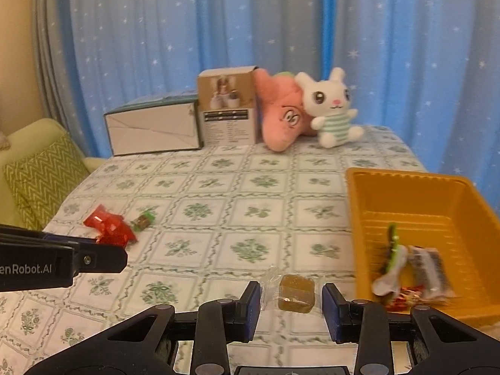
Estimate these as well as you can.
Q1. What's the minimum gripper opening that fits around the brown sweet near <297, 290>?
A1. 0.019 m

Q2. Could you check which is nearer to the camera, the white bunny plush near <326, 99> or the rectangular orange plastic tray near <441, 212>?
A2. the rectangular orange plastic tray

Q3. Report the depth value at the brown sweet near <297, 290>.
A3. 0.142 m

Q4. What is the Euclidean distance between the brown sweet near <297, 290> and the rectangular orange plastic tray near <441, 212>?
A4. 0.382 m

